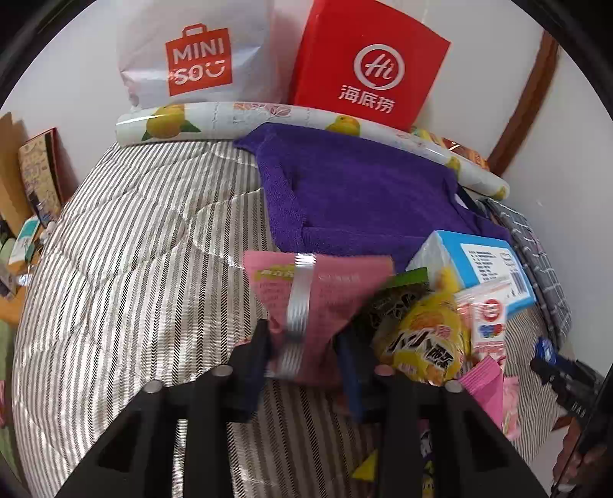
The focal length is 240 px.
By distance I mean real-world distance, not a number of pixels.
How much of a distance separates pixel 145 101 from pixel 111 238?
21.9cm

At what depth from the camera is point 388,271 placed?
108mm

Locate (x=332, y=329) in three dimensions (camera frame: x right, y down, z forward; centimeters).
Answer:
(1.4, 2.9, 10.5)

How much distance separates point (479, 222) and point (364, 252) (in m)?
0.261

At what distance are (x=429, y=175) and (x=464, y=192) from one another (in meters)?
0.070

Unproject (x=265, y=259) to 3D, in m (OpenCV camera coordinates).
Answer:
(-0.018, -0.003, 0.114)

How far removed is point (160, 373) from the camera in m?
0.116

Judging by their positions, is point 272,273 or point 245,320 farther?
point 245,320

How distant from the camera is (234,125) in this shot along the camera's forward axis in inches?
10.19

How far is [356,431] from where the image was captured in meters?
0.121

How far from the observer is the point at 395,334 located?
4.73 inches

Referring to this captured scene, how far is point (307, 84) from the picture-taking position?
28.0 centimetres

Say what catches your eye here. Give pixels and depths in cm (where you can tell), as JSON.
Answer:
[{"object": "striped bedding", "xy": [134, 268], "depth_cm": 15.3}, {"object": "wooden shelf", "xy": [15, 183]}, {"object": "white shop bag", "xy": [199, 57]}, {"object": "purple towel", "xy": [363, 191], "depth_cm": 27.3}, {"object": "red paper bag", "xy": [367, 65]}, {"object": "blue box", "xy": [486, 264], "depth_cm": 16.2}]

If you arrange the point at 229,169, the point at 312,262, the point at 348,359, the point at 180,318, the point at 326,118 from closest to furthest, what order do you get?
the point at 348,359 → the point at 312,262 → the point at 180,318 → the point at 229,169 → the point at 326,118

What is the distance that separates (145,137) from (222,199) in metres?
0.175

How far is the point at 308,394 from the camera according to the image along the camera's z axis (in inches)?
5.18

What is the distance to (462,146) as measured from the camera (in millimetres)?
461

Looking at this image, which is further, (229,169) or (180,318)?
(229,169)
